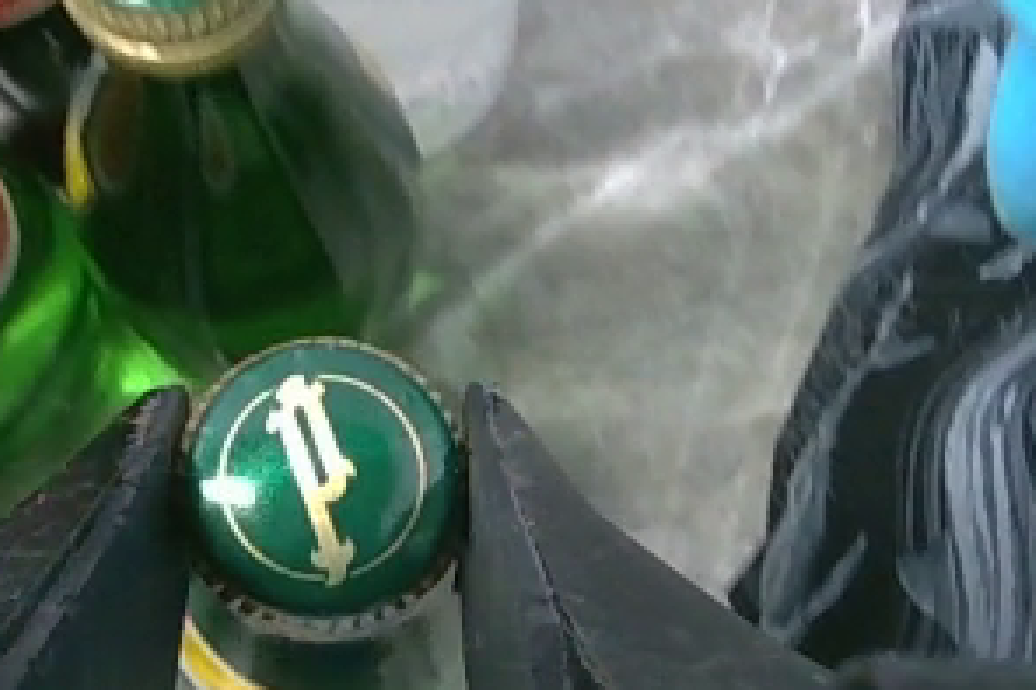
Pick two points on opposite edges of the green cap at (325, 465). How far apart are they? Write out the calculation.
Actual size ≈ 2.8 cm
Opposite edges: (311, 340), (345, 632)
Apparent size = √((345 − 311)² + (632 − 340)²) = 294 px
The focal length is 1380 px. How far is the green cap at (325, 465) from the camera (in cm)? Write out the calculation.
Depth = focal length × actual size ÷ apparent size = 1380 × 2.8 ÷ 294 = 13.1 cm
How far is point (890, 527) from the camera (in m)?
0.206
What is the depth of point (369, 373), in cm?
13.3
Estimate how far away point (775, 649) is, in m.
0.081
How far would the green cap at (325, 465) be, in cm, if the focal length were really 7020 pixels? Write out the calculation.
Depth = focal length × actual size ÷ apparent size = 7020 × 2.8 ÷ 294 = 66.9 cm
